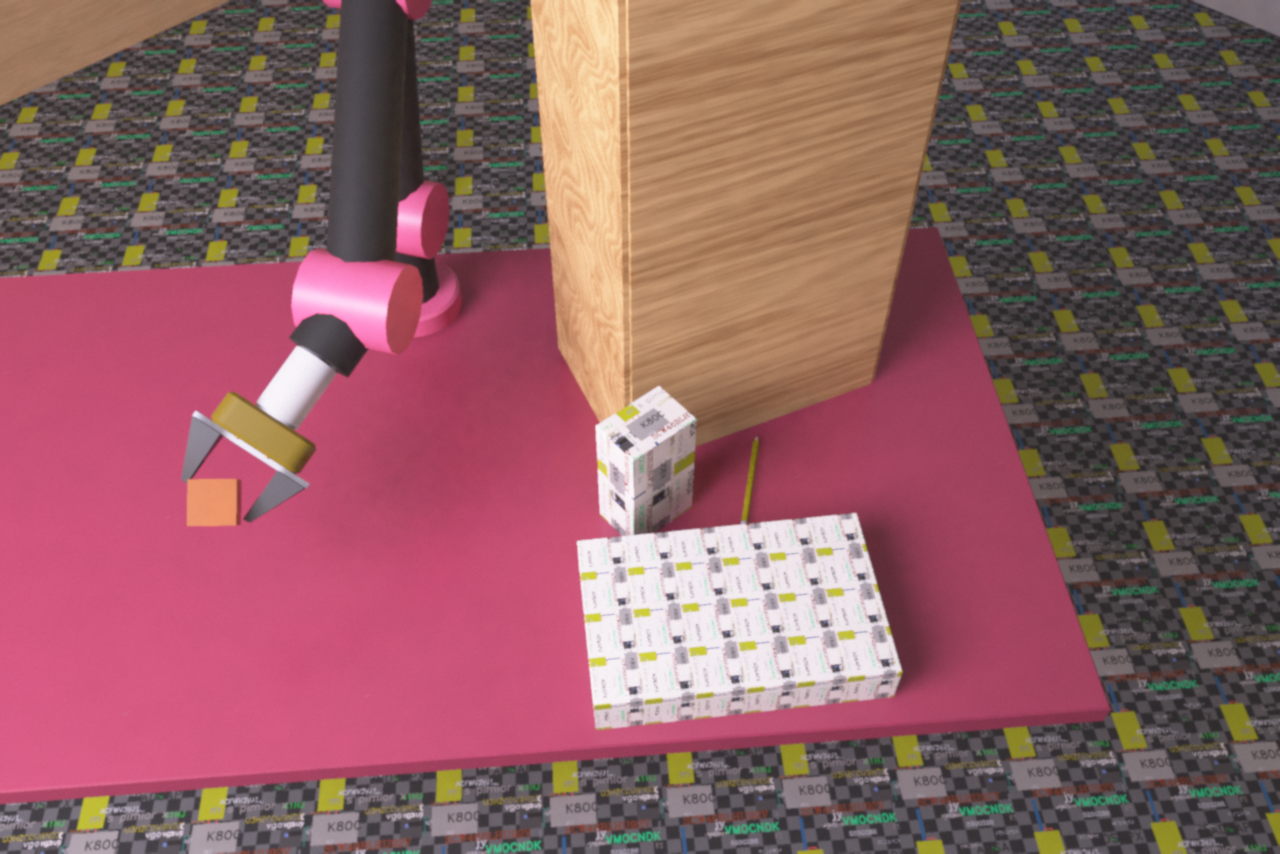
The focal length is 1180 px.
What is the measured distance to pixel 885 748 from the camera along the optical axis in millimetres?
2071

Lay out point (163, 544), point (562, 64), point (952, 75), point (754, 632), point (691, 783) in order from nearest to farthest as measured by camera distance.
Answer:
point (562, 64)
point (754, 632)
point (163, 544)
point (691, 783)
point (952, 75)

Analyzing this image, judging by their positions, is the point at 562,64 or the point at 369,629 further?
the point at 369,629

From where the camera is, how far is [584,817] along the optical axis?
78.47 inches

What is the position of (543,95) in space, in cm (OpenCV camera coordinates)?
(-9.8, -33.8, 119.9)

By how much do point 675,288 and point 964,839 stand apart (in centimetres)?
124.8

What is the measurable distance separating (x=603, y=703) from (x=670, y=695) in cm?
6.6

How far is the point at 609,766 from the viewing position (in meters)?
2.05

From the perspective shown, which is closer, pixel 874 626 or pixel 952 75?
pixel 874 626

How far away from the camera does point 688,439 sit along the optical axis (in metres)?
1.24

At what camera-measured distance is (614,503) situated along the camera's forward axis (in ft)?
4.24

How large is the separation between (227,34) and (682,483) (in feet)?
9.24

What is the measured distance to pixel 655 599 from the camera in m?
1.21

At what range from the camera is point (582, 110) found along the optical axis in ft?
3.59

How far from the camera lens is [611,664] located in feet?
3.82

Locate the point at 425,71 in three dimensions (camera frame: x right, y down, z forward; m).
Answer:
(-0.615, -1.019, 3.370)

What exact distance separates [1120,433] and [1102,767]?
0.78m
